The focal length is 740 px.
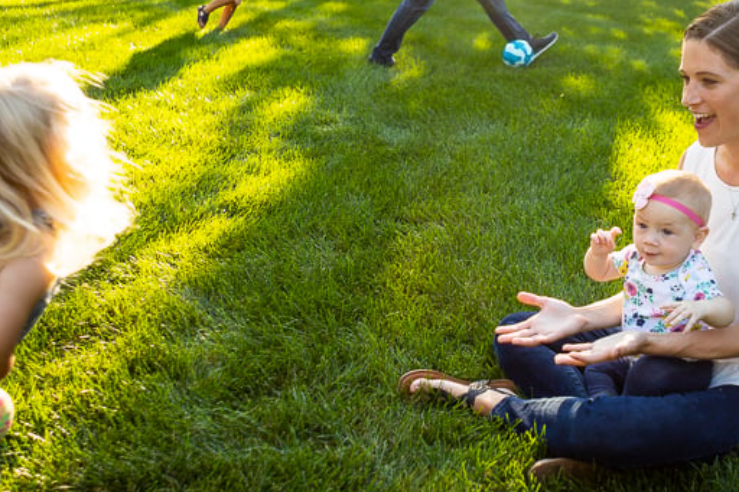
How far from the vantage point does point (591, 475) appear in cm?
207

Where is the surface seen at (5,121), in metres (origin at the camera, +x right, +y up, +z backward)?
(-0.72, 0.25, -1.58)

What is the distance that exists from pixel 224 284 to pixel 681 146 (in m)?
2.98

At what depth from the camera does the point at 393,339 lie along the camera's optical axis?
2.73 m

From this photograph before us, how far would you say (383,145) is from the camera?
179 inches

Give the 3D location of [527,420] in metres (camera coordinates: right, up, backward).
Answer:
(0.48, -0.52, -2.19)

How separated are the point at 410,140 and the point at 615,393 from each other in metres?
2.58

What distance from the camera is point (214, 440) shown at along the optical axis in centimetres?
227

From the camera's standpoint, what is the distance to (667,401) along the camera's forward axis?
2011 millimetres

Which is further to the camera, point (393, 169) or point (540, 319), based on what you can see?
point (393, 169)

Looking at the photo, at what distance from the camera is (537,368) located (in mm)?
2389

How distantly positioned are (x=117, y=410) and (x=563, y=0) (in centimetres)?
1049

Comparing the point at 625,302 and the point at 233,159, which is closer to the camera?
the point at 625,302

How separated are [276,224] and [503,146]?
1.67m

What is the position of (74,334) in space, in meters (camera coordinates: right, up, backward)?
(-1.03, -0.31, -2.78)

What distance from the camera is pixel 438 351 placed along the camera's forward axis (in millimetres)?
2667

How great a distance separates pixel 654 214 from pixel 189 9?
7.98 metres

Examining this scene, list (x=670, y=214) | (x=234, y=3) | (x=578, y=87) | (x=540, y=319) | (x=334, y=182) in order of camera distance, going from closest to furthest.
(x=670, y=214) < (x=540, y=319) < (x=334, y=182) < (x=578, y=87) < (x=234, y=3)

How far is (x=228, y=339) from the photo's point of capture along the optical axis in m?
2.72

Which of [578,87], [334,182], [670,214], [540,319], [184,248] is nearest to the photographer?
[670,214]

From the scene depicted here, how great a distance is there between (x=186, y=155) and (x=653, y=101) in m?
3.36

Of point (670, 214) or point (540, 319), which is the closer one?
point (670, 214)

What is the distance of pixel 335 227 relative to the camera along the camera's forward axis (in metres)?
3.53
